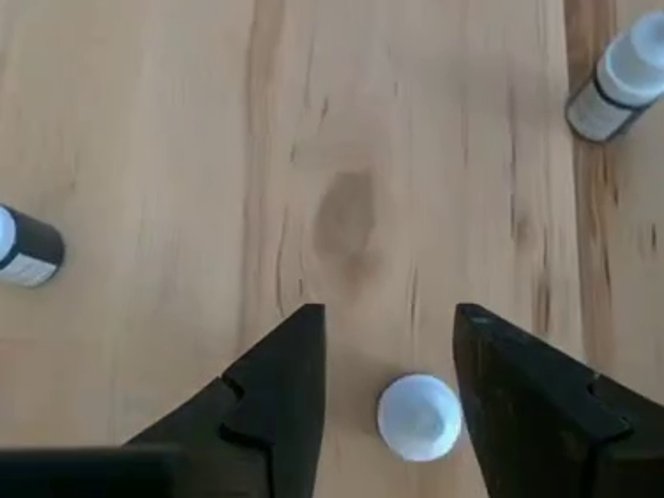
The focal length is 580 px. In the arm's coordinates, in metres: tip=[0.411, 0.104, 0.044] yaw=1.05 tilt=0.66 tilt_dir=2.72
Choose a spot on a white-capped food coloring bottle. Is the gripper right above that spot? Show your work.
White-capped food coloring bottle: at (419, 414)
Where the gripper would land: (395, 349)
Error right in the picture: about 0.005 m
Error up in the picture: about -0.017 m
Picture right, in the arm's axes = (cos(yaw), sin(yaw)) = (cos(1.05), sin(1.05)) = (0.498, 0.867)
Picture up, in the arm's axes = (-sin(yaw), cos(yaw)) = (-0.867, 0.498)
Move = error right * picture right + error up * picture up = 0.005 * (0.498, 0.867) + (-0.017) * (-0.867, 0.498) = (0.017, -0.004) m
New position = tip + move = (0.411, 0.104) + (0.017, -0.004) = (0.428, 0.100) m
Length of the move = sqrt(0.017^2 + (-0.004)^2) = 0.017 m
Lined up (within 0.02 m)? 0.017 < 0.02, so yes
